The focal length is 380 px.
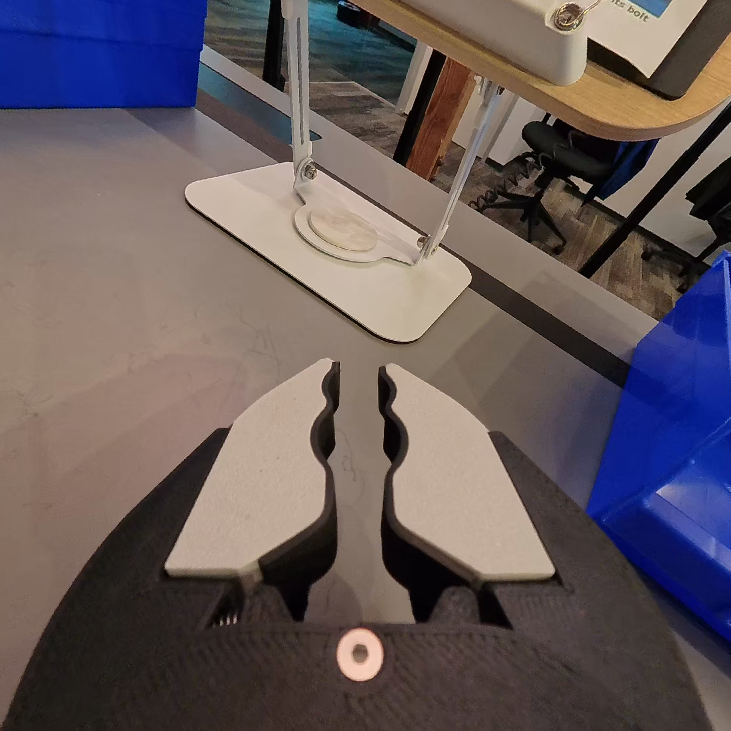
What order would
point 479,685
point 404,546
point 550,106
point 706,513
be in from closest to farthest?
point 479,685
point 404,546
point 550,106
point 706,513

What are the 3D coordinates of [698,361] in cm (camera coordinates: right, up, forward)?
(19.2, 0.1, 22.5)

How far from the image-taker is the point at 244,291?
25.9 cm

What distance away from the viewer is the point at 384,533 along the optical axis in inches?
2.93

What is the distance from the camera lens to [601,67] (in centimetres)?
19.0

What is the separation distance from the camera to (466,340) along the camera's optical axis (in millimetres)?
307

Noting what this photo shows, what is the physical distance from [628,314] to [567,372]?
19.3 cm

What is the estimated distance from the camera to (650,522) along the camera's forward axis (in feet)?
0.578

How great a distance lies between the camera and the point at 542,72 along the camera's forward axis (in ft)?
0.623

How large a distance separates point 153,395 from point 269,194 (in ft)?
0.770

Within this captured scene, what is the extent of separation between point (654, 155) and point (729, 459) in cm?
413.1

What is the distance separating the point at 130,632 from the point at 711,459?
0.400m

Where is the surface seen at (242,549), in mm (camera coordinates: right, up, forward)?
(-22, -33, 65)

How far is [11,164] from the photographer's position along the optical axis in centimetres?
26.5

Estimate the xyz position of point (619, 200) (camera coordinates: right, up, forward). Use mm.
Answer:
(2378, 1533, 3746)

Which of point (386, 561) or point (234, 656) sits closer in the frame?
point (234, 656)

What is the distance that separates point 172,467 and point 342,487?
0.260 feet

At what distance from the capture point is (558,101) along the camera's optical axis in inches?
7.57

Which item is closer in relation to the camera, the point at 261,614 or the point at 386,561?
the point at 261,614

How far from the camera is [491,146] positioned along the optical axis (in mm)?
3555

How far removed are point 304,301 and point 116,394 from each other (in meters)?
0.134

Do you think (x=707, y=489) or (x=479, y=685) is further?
(x=707, y=489)

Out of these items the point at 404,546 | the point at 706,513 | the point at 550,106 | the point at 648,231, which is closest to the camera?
the point at 404,546
